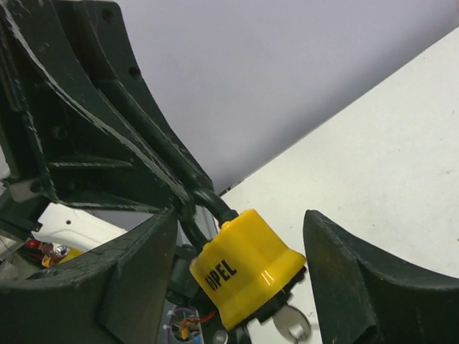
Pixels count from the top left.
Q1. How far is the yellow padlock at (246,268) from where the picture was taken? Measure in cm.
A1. 14.4 centimeters

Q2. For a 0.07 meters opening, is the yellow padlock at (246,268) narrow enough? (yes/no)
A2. yes

